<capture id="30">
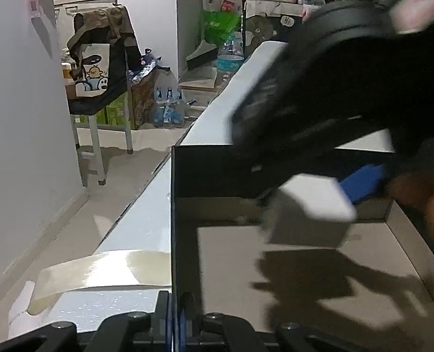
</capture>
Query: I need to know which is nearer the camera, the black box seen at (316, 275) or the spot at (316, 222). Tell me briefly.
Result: The spot at (316, 222) is closer.
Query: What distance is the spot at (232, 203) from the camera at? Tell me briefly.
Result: 26.5 centimeters from the camera.
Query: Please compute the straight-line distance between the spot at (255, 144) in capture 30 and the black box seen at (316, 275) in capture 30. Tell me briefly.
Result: Looks like 13.2 centimeters.
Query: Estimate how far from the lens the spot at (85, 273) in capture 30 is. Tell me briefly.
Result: Approximately 20.6 centimeters.
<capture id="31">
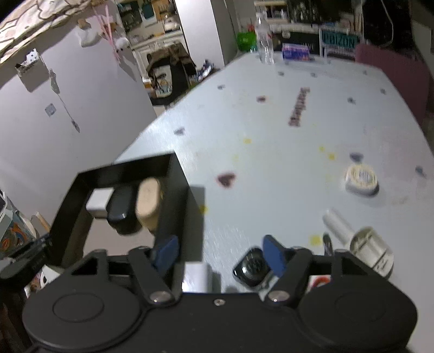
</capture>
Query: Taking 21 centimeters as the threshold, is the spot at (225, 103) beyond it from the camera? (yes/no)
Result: yes
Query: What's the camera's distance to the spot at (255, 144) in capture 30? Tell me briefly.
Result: It's 14.6 centimeters away.
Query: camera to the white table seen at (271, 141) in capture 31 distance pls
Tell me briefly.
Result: I'd estimate 35.4 centimeters.
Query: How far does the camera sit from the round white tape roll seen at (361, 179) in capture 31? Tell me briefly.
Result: Close to 24.0 centimeters.
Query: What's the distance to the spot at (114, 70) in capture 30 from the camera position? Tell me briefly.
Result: It's roughly 141.2 centimeters from the lens.
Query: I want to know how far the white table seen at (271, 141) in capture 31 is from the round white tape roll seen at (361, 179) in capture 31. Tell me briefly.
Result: ~17.4 centimeters
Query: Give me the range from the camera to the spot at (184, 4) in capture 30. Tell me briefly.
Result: Somewhere near 202.9 centimeters.
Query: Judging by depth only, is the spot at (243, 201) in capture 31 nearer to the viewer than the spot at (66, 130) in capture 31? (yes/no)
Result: yes
